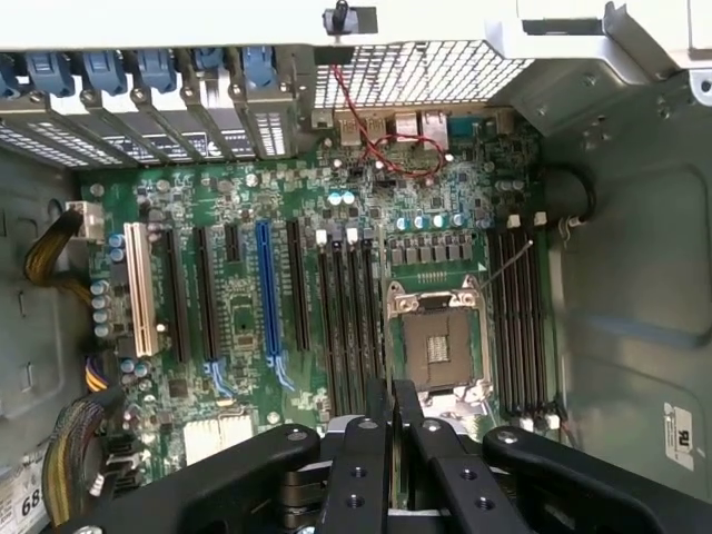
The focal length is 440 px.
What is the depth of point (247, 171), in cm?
30.3
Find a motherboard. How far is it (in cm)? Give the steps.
Location: (260, 286)
Edges: (94, 327), (546, 267)
Apparent span = sqrt((546 - 94)^2 + (327 - 267)^2) = 456 px
Real span: about 32.2 cm
Depth = focal length * real span / apparent span = 440 * 32.2 / 456 = 31.1 cm
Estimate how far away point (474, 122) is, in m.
0.32
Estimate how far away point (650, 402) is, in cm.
24.3
